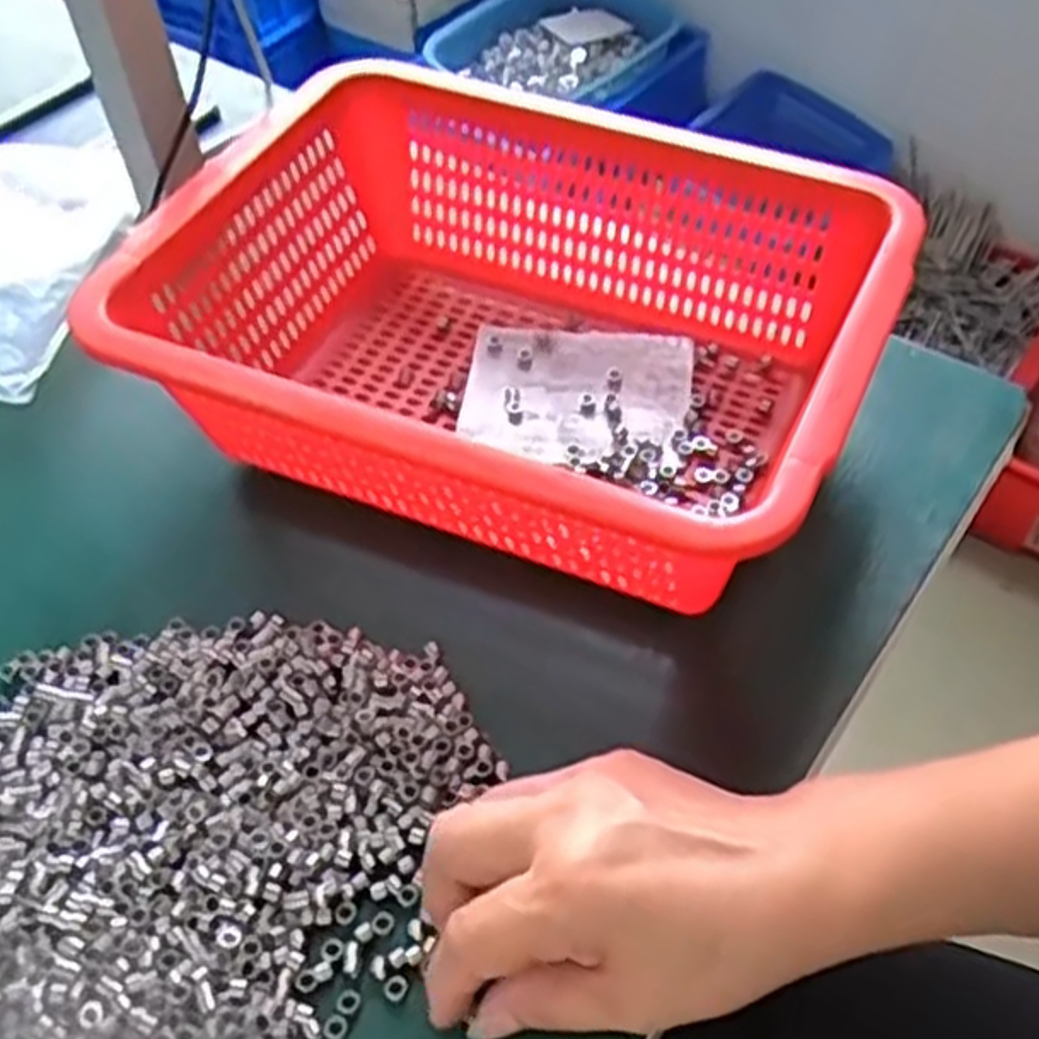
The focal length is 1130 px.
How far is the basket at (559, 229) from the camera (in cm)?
50.5
